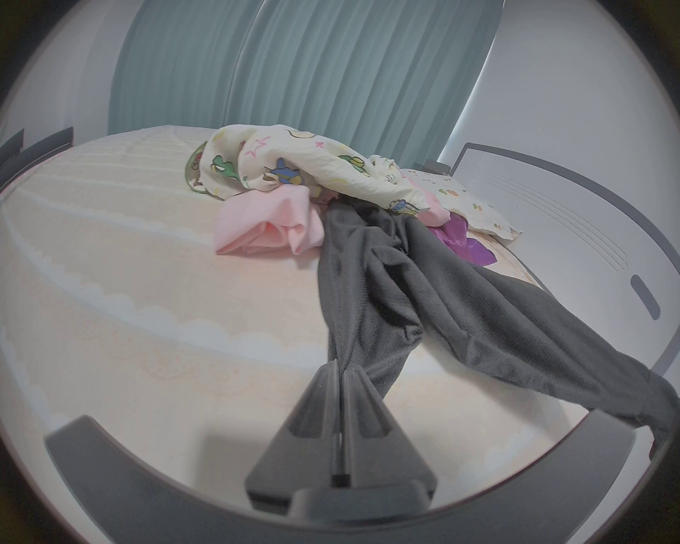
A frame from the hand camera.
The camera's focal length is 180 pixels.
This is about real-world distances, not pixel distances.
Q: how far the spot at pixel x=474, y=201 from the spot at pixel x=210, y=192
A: Roughly 82.1cm
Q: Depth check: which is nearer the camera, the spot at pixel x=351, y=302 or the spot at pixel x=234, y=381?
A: The spot at pixel x=234, y=381
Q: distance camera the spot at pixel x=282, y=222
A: Roughly 11.8cm
